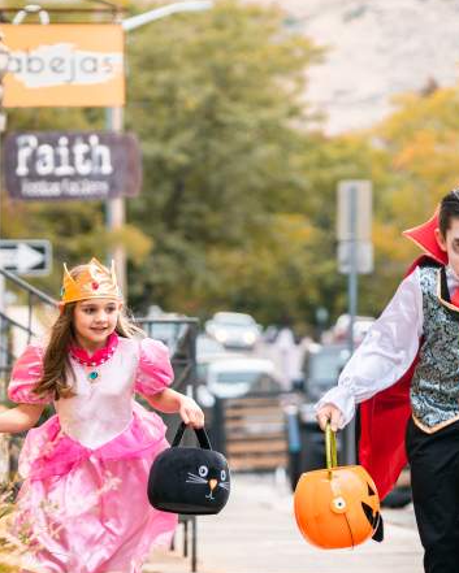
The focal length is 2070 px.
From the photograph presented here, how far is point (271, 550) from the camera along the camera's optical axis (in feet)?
48.7

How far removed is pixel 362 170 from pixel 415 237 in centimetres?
6848

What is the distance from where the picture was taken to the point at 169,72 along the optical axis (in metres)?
55.5

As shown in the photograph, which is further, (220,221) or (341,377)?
(220,221)

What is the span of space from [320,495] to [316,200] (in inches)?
2140

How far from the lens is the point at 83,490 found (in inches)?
312

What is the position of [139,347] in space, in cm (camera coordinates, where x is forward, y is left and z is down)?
(797, 34, 23)

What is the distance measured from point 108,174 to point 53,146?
0.68 metres

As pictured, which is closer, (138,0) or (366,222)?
(366,222)

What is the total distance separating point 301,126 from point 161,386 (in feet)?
183

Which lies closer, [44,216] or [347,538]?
[347,538]

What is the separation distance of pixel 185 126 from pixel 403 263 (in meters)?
20.3

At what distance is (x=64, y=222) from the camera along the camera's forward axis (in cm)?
4857

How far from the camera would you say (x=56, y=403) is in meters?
7.90

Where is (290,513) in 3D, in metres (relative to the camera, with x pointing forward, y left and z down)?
(19.62, -0.58, 2.15)

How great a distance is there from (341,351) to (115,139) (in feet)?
48.3

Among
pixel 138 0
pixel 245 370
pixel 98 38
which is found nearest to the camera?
pixel 98 38

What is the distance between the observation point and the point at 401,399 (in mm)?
7359

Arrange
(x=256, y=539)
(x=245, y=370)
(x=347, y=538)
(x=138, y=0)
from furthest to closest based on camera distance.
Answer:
(x=138, y=0), (x=245, y=370), (x=256, y=539), (x=347, y=538)

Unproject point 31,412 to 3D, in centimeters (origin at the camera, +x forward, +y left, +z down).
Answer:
(786, 75, 48)

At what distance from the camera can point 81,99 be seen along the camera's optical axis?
1959cm

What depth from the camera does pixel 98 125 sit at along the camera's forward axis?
171ft

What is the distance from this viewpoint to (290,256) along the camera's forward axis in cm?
5867
